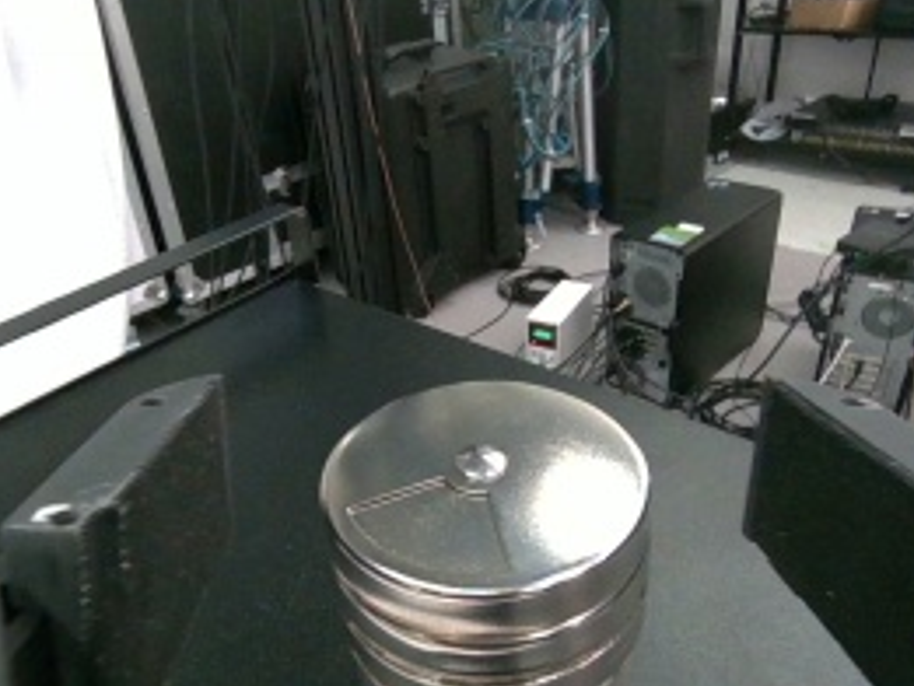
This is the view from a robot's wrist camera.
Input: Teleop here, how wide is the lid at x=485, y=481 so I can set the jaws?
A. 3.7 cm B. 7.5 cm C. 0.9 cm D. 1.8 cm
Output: A
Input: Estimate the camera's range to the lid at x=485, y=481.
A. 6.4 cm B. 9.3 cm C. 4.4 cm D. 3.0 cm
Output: B
